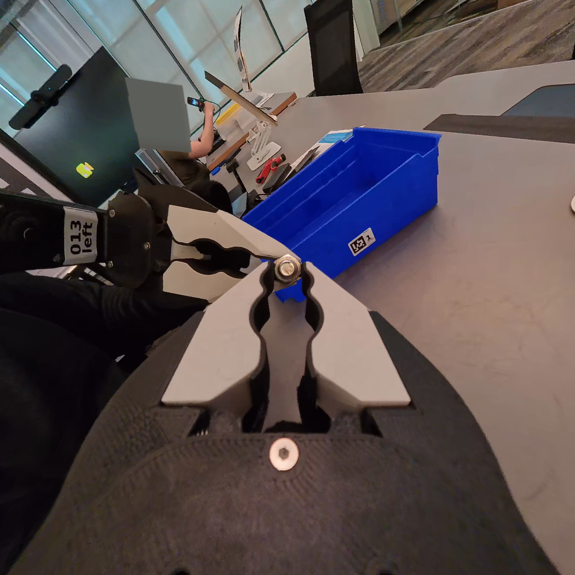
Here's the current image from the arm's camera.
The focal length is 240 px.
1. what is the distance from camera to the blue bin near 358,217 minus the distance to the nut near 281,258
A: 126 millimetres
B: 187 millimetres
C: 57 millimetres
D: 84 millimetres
B
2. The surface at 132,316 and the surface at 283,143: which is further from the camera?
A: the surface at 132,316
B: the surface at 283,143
B
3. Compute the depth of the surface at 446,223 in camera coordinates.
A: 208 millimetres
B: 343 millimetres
B
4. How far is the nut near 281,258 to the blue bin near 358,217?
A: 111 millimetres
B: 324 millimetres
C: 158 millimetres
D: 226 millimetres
D
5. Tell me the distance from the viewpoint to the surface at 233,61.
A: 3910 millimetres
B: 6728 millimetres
A
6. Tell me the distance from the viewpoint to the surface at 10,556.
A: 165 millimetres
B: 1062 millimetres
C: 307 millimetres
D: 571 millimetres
A
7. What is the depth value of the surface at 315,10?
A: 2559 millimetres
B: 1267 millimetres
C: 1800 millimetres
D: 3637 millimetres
B
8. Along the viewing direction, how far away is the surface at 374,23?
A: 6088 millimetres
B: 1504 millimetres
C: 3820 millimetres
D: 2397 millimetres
C
